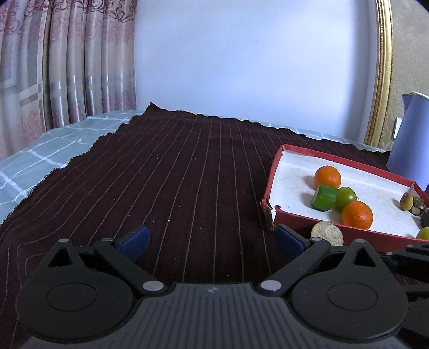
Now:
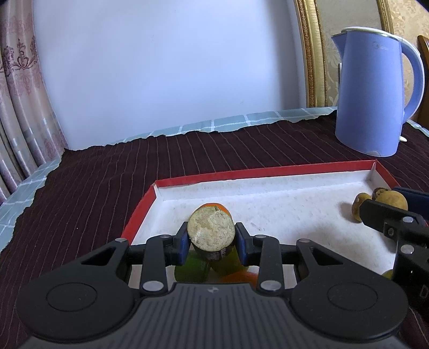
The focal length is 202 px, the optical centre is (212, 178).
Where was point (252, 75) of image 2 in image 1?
[327, 104]
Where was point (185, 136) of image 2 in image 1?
[279, 130]
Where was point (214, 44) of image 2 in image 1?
[305, 68]
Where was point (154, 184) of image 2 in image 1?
[283, 146]
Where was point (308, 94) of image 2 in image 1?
[367, 134]
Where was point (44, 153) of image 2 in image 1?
[111, 103]
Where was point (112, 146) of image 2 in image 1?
[205, 116]
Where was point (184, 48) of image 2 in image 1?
[280, 62]
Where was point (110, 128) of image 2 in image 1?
[187, 105]
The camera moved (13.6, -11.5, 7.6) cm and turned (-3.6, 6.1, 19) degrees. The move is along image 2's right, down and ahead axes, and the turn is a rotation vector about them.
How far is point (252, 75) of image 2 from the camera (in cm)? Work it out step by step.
Match in image 1: (327, 104)
Lens distortion: too large to triangulate
Depth by eye ~ 67.7 cm
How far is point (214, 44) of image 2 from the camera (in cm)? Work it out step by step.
Match in image 1: (305, 68)
Lens distortion: too large to triangulate
Depth by eye ~ 62.3 cm
